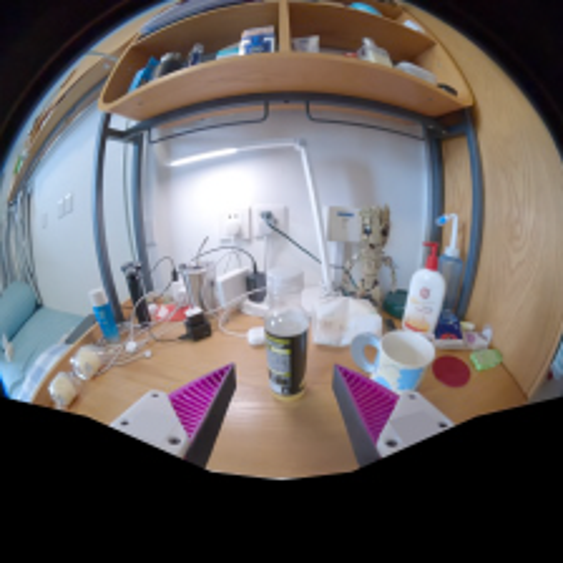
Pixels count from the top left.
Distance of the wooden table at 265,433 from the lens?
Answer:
It's about 24 cm away.
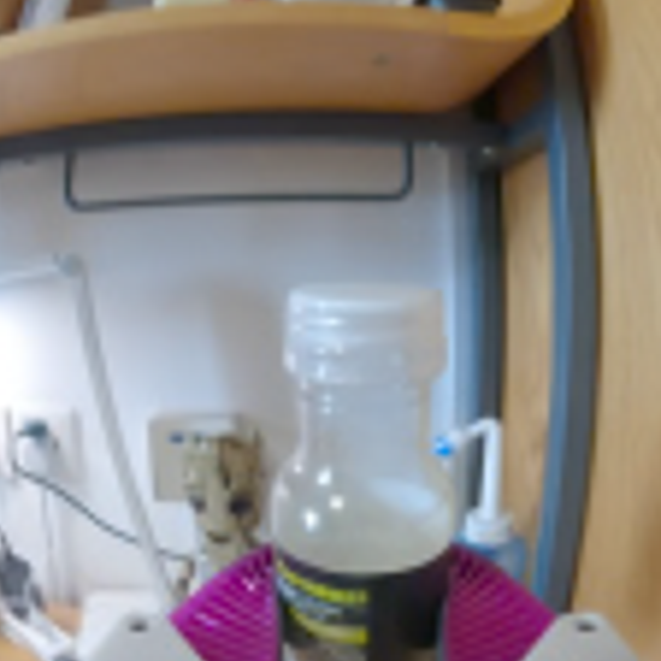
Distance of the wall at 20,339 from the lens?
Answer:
It's about 50 cm away.
